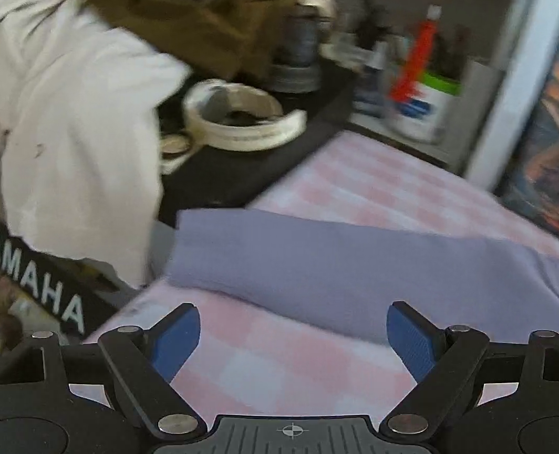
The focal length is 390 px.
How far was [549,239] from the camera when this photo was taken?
384 mm

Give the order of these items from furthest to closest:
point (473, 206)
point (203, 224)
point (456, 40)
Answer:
point (456, 40)
point (473, 206)
point (203, 224)

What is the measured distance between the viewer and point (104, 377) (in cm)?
8.2

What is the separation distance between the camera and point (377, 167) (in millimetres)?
406

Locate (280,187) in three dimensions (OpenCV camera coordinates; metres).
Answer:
(0.001, -0.032, 0.311)

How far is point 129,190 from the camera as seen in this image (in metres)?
0.256

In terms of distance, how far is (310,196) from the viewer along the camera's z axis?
0.311m

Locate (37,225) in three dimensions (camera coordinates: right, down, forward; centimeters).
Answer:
(-20.0, 0.1, 27.9)

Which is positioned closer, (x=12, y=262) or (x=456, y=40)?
(x=456, y=40)

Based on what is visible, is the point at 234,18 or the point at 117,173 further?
the point at 234,18

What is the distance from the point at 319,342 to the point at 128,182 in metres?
0.165

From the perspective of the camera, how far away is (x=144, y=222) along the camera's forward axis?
259mm

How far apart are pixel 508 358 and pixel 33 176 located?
0.324 metres

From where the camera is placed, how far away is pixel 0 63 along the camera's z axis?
278 mm

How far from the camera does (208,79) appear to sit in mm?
321

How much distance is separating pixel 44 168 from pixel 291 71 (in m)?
0.242

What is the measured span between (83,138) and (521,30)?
1.578 feet

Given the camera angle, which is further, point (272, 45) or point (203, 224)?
point (272, 45)

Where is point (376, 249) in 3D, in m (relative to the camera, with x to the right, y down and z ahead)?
(0.068, 0.016, 0.270)

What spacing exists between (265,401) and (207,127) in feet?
0.681

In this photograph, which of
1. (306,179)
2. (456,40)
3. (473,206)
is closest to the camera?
(306,179)

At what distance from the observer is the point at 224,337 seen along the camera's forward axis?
6.97 inches

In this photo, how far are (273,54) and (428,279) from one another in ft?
0.800
